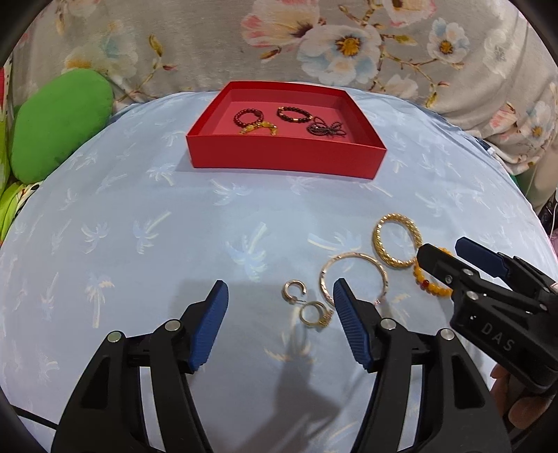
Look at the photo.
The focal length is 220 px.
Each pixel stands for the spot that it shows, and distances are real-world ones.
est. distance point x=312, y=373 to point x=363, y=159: 0.23 metres
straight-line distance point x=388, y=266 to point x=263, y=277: 0.12 metres
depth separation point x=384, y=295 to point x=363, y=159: 0.08 metres
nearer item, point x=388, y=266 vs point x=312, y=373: Point x=312, y=373
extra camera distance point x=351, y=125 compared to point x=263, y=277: 0.17 metres
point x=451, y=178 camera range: 0.30 metres
